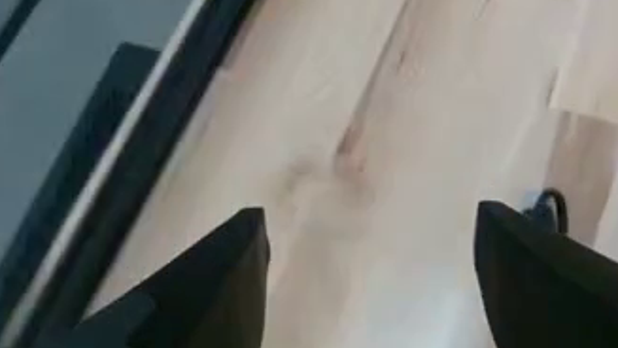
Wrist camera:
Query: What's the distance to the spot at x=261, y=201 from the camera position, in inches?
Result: 13 in from the camera.
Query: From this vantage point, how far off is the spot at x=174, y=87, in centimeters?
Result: 35 cm, roughly.
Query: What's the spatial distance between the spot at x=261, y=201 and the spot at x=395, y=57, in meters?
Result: Approximately 0.11 m.
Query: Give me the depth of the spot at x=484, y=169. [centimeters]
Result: The spot at x=484, y=169 sits about 29 cm away.
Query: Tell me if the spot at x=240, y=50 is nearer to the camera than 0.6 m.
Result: yes
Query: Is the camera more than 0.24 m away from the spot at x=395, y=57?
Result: yes
